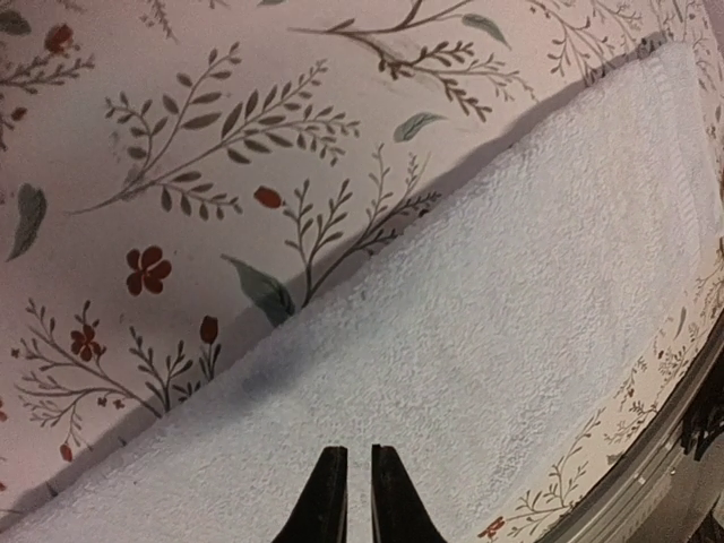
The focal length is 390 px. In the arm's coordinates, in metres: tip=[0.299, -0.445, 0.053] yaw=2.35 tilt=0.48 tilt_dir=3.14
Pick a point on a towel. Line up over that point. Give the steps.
Towel: pixel (476, 342)
Spot straight below the gripper: (320, 398)
Gap right in the picture: about 0.069 m
Gap up in the picture: about 0.012 m
Picture right, in the arm's axes = (cos(yaw), sin(yaw)) = (cos(2.35), sin(2.35)) = (-0.703, 0.711)
Picture up, in the arm's axes = (-sin(yaw), cos(yaw)) = (-0.711, -0.703)
Move = gap right * picture right + gap up * picture up = 0.069 * (-0.703, 0.711) + 0.012 * (-0.711, -0.703) = (-0.057, 0.041) m
Target = tip + move = (0.299, -0.445) + (-0.057, 0.041) = (0.242, -0.404) m
Length of the move = sqrt((-0.057)^2 + 0.041^2) = 0.070 m
Lined up to begin with (within 0.02 m)? 0.070 >= 0.02, so no
